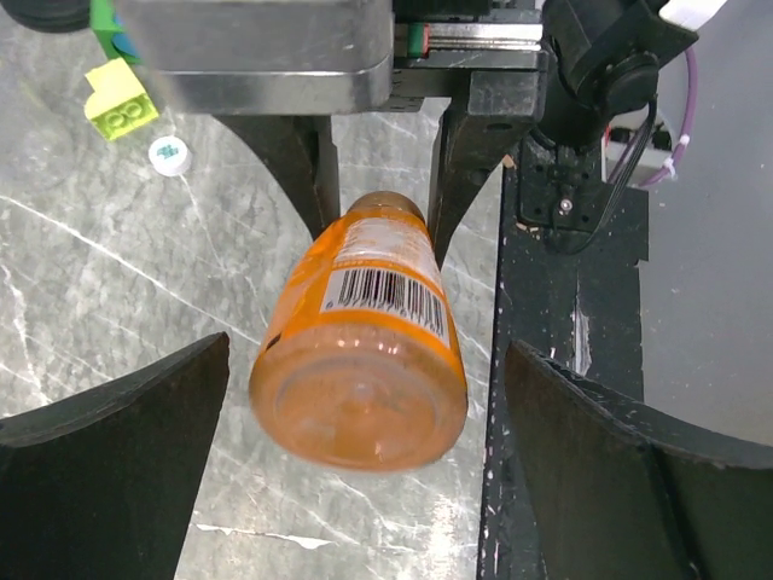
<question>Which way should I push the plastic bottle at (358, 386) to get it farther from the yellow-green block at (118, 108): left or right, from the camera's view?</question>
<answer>right</answer>
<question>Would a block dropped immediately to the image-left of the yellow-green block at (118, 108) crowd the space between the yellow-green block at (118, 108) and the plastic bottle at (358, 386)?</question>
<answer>no</answer>
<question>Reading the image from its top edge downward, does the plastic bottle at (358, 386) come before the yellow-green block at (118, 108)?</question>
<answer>no</answer>
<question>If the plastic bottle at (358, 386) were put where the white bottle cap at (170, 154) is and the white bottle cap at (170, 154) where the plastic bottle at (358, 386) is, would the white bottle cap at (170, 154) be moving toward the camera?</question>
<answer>yes</answer>
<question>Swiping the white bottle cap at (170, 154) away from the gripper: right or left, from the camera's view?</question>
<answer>left</answer>
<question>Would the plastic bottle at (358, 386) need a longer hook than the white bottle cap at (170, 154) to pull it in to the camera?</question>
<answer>no</answer>
